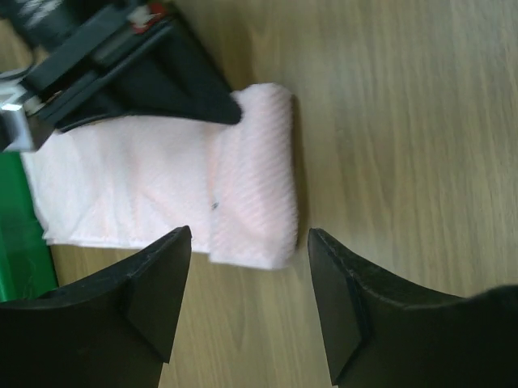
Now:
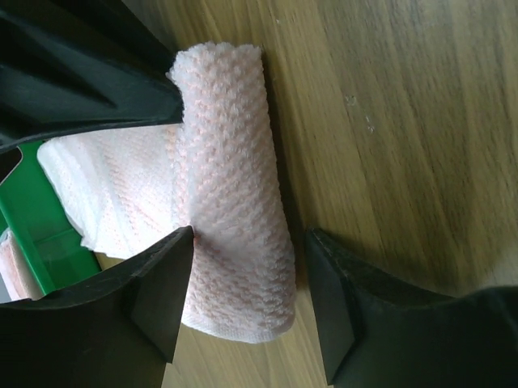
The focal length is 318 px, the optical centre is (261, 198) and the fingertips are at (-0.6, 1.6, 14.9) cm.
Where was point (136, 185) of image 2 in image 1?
[151, 175]
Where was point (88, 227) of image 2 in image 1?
[64, 217]
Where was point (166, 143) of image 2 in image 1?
[201, 142]
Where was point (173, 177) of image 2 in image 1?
[201, 170]
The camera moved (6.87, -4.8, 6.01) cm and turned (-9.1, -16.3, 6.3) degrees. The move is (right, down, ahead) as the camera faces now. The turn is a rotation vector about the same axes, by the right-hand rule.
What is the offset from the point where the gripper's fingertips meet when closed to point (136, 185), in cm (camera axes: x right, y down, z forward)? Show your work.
In image 1: (151, 175)
Lens distortion: small
Corrected for the turn = (151, 175) rotated by (9.1, 16.3, -6.3) degrees = (240, 133)
Disparity in x = 240 − 136 = 104 px
Pixels from centre = 240 − 261 = -21 px
Depth = (focal length × move right − pixels from centre × move ahead) / disparity = (318 × 6.87 − (-21) × 6.01) / 104 = (2184.66 − (-126.21)) / 104 = 2310.87 / 104 = 22.2 cm
Right of the camera = (x − centre x) × depth / focal length = (136 − 261) × 22.2 / 318 = -8.7 cm
Down from the camera = (y − centre y) × depth / focal length = (185 − 198) × 22.2 / 318 = -0.9 cm
From the fingertips = (right, down, depth) − fingertips = (-8.7, -0.9, 22.2) − (-0.6, 1.6, 14.9) = (-8.1, -2.5, 7.3) cm
Would closing now pinch that exact spot? no
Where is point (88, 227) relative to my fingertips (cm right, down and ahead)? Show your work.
In image 1: (64, 217)
Lens distortion: small
Corrected for the turn = (64, 217) rotated by (9.1, 16.3, -6.3) degrees = (173, 181)
Disparity in x = 173 − 88 = 85 px
Pixels from centre = 173 − 261 = -88 px
Depth = (focal length × move right − pixels from centre × move ahead) / disparity = (318 × 6.87 − (-88) × 6.01) / 85 = (2184.66 − (-528.88)) / 85 = 2713.54 / 85 = 31.9 cm
Right of the camera = (x − centre x) × depth / focal length = (88 − 261) × 31.9 / 318 = -17.4 cm
Down from the camera = (y − centre y) × depth / focal length = (227 − 198) × 31.9 / 318 = 2.9 cm
From the fingertips = (right, down, depth) − fingertips = (-17.4, 2.9, 31.9) − (-0.6, 1.6, 14.9) = (-16.8, 1.3, 17.0) cm
Would closing now pinch that exact spot? no
